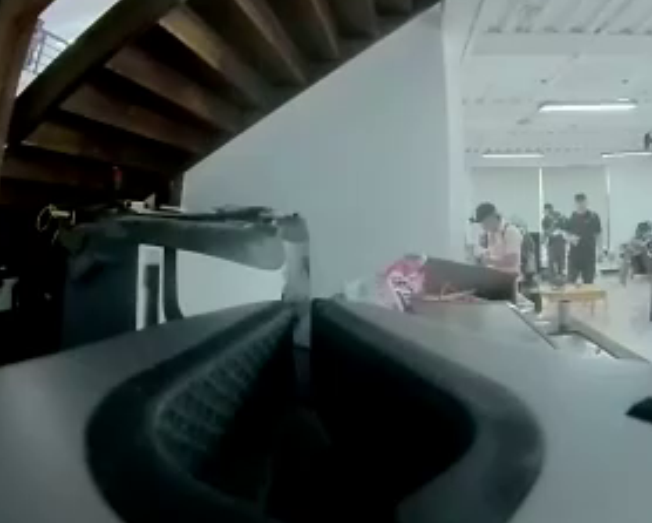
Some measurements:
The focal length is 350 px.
[request] Which one's nearer, the wooden staircase at (195, 29) or pixel (301, 116)?
[1] pixel (301, 116) [2] the wooden staircase at (195, 29)
[reply] [2]
[request] Need the closer of pixel (12, 301) and pixel (92, 113) to the camera.
[1] pixel (12, 301) [2] pixel (92, 113)
[reply] [2]
[request] Is pixel (364, 26) more than 5 metres from where the picture was taken?
[1] Yes [2] No
[reply] [2]
